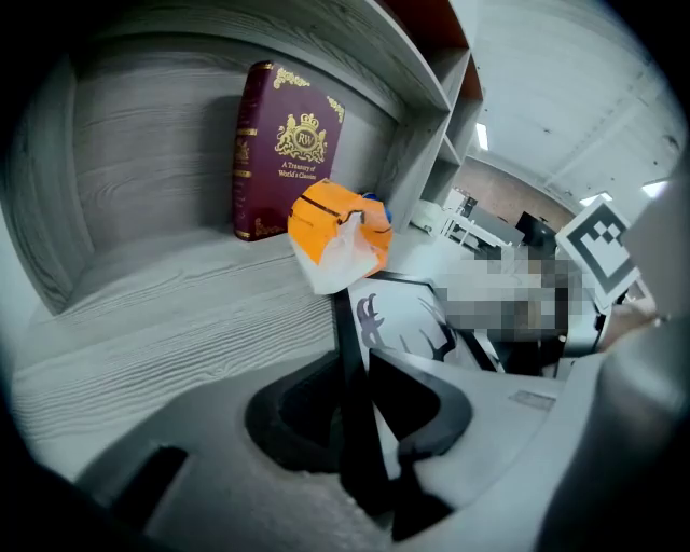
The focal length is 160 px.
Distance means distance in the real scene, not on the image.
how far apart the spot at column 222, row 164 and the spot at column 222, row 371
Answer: 25.9cm
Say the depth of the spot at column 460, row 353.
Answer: 13.7cm
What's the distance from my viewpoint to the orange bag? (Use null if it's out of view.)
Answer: 14.0cm
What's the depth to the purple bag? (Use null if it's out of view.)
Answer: null
